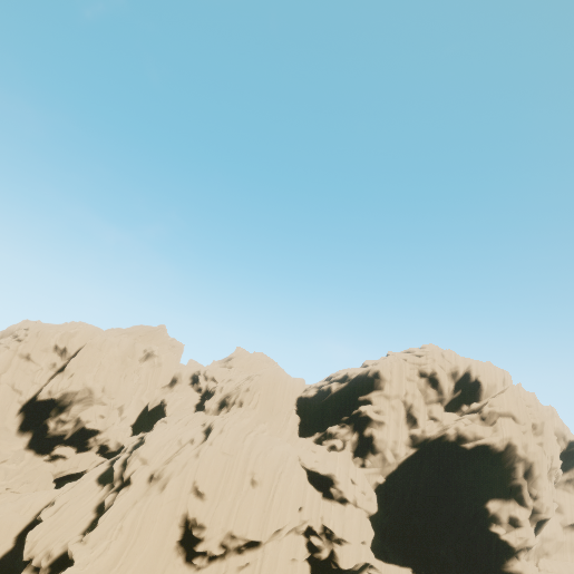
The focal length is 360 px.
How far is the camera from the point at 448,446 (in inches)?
1878

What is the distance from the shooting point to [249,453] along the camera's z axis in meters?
40.6

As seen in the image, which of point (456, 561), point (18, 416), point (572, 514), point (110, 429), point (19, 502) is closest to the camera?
point (19, 502)

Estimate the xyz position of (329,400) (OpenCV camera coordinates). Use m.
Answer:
(6.03, 17.13, 54.03)

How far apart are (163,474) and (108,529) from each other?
6.90 m

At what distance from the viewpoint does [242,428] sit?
145ft

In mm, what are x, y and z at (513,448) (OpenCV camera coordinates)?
(27728, 20186, 46882)

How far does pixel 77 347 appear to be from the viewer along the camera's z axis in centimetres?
4976

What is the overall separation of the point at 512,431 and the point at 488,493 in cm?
895

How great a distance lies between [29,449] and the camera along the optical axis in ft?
159

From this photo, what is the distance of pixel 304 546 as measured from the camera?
39842mm

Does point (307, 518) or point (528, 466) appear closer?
point (307, 518)

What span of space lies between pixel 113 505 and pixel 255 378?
24.7 metres

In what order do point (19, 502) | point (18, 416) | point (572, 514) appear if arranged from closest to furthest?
point (19, 502) → point (18, 416) → point (572, 514)

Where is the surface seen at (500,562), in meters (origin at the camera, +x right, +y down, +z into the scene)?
(26.61, 34.80, 47.76)

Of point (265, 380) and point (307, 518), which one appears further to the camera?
point (265, 380)

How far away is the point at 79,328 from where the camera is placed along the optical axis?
168 ft

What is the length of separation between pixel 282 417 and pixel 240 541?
18.3 m

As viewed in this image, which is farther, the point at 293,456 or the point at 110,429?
the point at 110,429

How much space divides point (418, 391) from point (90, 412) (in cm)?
4705

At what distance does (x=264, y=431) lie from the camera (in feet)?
151

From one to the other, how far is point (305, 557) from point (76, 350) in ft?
130

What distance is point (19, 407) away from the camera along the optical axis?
45.3 metres
